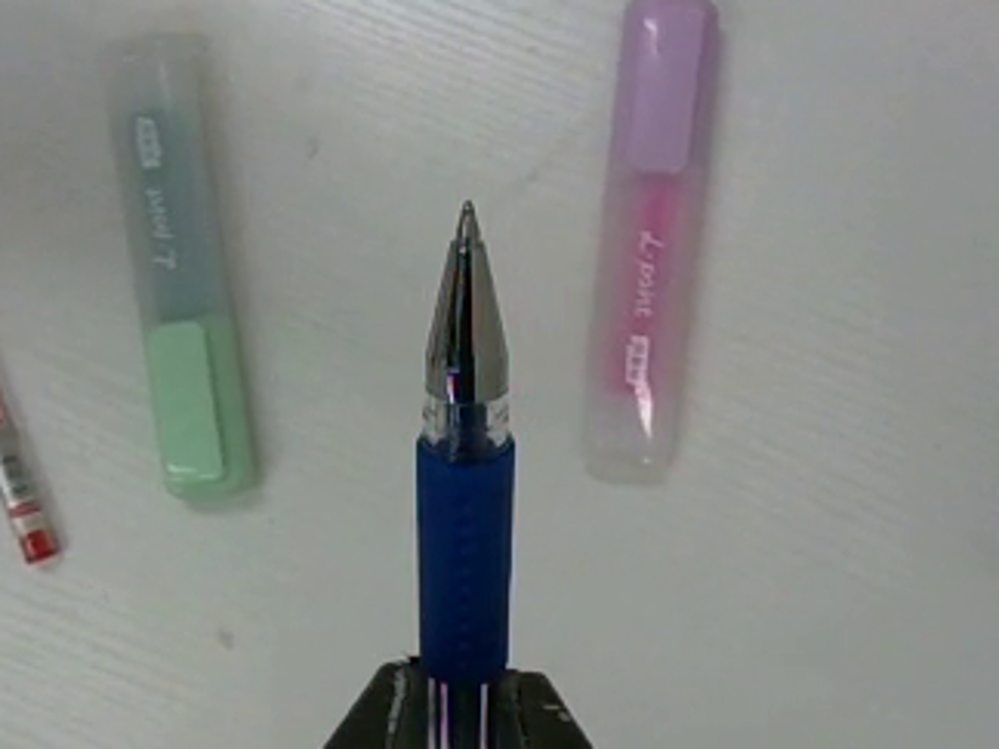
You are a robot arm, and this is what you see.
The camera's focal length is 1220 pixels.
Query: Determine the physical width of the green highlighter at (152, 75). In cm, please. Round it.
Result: roughly 2 cm
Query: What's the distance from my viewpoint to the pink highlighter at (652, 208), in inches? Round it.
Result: Maybe 12 in.
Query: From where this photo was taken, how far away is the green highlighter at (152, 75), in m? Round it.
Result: Roughly 0.31 m from the viewpoint.
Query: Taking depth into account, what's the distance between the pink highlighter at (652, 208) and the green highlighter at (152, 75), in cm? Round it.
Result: Straight line: 13 cm.
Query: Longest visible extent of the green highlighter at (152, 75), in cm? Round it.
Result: Estimated 12 cm.
